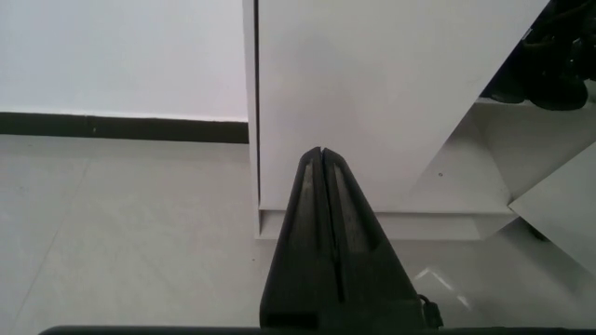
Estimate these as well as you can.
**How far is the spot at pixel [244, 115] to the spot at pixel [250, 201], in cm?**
approx. 20.4 cm

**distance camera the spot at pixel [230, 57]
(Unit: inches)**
approx. 23.7 in

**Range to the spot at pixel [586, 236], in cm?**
approx. 46.4 cm

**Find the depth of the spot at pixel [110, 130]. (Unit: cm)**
approx. 72.3 cm

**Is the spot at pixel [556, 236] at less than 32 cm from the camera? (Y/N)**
N

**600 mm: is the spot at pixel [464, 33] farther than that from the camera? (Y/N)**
N

